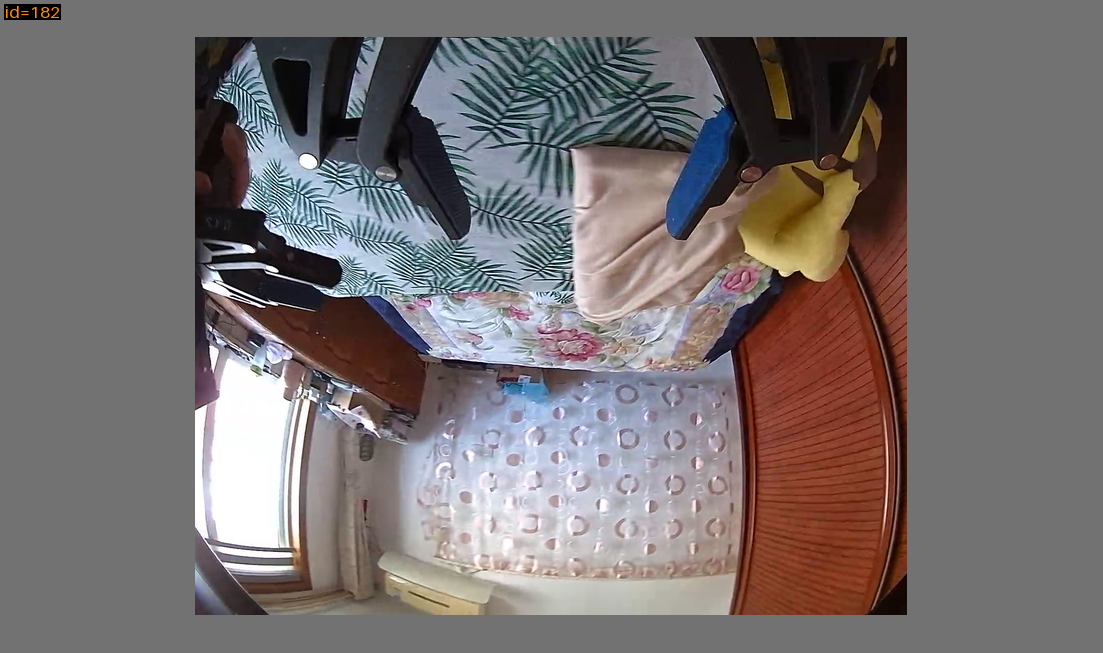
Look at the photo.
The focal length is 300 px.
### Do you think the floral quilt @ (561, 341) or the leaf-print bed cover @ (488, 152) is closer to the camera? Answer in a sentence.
In this photo, of the floral quilt @ (561, 341) and the leaf-print bed cover @ (488, 152), the one closer to the camera is the leaf-print bed cover.

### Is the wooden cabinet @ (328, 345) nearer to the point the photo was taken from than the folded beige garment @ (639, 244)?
Nope

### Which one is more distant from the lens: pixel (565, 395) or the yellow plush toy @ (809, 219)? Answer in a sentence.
Of the two, pixel (565, 395) and the yellow plush toy @ (809, 219), the farther is pixel (565, 395).

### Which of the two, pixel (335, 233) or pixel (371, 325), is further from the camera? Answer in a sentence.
When pixel (335, 233) and pixel (371, 325) are compared by camera distance, the farther is pixel (371, 325).

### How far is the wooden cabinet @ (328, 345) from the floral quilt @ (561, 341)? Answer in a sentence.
A straight line from the wooden cabinet @ (328, 345) to the floral quilt @ (561, 341) would be 1.19 m long.

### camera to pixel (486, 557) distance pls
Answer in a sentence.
From the viewpoint of this photo, pixel (486, 557) is 1.52 m away.

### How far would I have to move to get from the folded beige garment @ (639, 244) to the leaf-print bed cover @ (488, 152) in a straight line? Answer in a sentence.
distance from the folded beige garment @ (639, 244) to the leaf-print bed cover @ (488, 152) is roughly 0.16 m

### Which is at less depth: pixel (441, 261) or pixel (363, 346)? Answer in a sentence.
Of pixel (441, 261) and pixel (363, 346), nearest the camera position is pixel (441, 261).

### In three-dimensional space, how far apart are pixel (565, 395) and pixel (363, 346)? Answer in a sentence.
The distance from pixel (565, 395) to pixel (363, 346) is 1.32 m.

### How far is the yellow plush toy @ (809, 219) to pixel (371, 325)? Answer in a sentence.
The real-world distance between the yellow plush toy @ (809, 219) and pixel (371, 325) is approximately 1.95 m.

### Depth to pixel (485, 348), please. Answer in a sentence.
Pixel (485, 348) lies at roughly 1.33 m from the camera.

